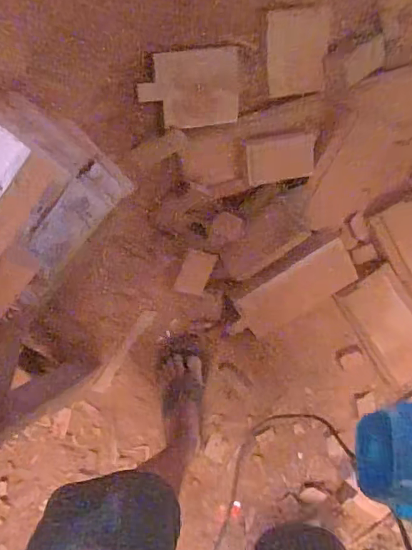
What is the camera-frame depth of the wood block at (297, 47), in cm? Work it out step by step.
Edges: (297, 8), (297, 95)
Actual span across the view ≈ 15.7 cm
Span in the image = 95 − 8 = 87 px
Focal length ≈ 490 px
Depth = focal length × actual span ÷ span in the image = 490 × 15.7 ÷ 87 = 88.4 cm
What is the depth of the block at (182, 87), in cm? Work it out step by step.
Edges: (136, 87), (240, 87)
Actual span across the view ≈ 17.4 cm
Span in the image = 240 − 136 = 104 px
Depth = focal length × actual span ÷ span in the image = 490 × 17.4 ÷ 104 = 82.0 cm
